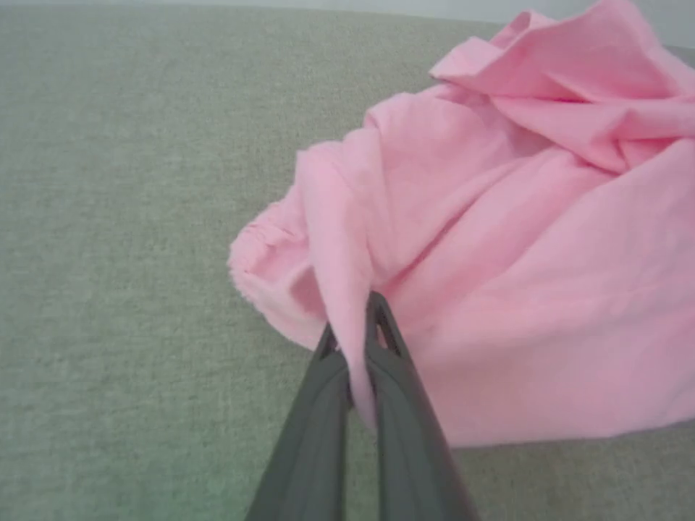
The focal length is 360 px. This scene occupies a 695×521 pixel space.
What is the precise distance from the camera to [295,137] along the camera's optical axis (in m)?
0.177

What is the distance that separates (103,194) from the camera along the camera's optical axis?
0.152 metres

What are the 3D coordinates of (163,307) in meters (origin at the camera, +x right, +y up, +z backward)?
(-0.063, -0.016, -0.128)

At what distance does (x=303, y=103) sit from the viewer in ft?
0.635

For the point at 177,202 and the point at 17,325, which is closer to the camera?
the point at 17,325

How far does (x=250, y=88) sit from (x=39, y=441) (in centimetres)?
17.6

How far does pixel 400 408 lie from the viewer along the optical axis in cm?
6.5

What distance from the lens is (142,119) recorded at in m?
0.179

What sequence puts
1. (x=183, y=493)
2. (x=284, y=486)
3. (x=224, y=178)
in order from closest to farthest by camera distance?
(x=284, y=486), (x=183, y=493), (x=224, y=178)

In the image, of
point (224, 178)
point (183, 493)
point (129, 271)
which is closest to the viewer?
point (183, 493)

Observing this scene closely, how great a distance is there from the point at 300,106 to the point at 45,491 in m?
0.182

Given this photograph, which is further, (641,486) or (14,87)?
(14,87)

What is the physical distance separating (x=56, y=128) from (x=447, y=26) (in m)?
0.264

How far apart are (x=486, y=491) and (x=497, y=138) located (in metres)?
0.134

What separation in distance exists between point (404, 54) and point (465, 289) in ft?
0.629

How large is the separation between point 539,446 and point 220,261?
0.130 meters

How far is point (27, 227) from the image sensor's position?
143 millimetres

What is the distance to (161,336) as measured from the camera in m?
0.124

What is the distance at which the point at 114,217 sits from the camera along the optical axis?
0.481ft

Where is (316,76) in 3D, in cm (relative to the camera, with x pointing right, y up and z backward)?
(-1.8, 10.9, -21.0)

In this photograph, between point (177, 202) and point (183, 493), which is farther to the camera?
point (177, 202)

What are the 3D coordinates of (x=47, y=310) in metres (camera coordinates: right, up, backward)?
(-0.102, -0.017, -0.127)

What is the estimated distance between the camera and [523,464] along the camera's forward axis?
0.114 metres
